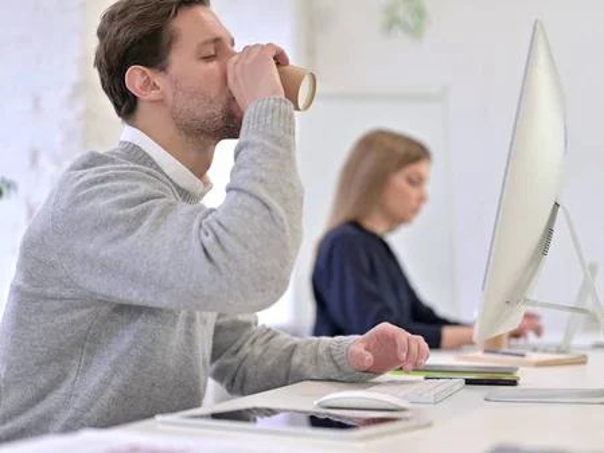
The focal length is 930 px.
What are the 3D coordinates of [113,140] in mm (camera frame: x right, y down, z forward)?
(-565, -258, 2801)

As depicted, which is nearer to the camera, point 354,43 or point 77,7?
point 77,7

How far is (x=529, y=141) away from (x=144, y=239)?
1.76ft

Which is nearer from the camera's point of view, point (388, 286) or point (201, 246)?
point (201, 246)

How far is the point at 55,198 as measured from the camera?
1312 mm

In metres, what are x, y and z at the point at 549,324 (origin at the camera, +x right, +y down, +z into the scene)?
(1.14, 0.45, 4.31)

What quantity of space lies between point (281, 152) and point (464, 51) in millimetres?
3329

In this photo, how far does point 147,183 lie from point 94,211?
0.38ft

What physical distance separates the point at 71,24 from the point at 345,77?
80.8 inches

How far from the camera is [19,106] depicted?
274 centimetres

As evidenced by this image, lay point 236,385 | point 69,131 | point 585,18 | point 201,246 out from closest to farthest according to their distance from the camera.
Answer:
point 201,246
point 236,385
point 69,131
point 585,18

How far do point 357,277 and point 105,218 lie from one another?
1.66 meters

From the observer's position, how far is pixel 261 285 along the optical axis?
1.20 m

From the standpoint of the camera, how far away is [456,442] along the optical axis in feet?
3.17

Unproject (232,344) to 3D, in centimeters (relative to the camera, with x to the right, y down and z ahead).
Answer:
(-13, 22, 170)

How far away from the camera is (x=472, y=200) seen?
440cm

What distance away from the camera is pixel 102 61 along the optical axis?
5.27 feet

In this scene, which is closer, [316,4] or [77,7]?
[77,7]

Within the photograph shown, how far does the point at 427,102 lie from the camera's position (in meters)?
4.38

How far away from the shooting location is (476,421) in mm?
1131

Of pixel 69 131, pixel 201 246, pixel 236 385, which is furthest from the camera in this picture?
pixel 69 131

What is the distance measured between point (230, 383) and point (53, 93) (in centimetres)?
136

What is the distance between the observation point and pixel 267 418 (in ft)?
3.43
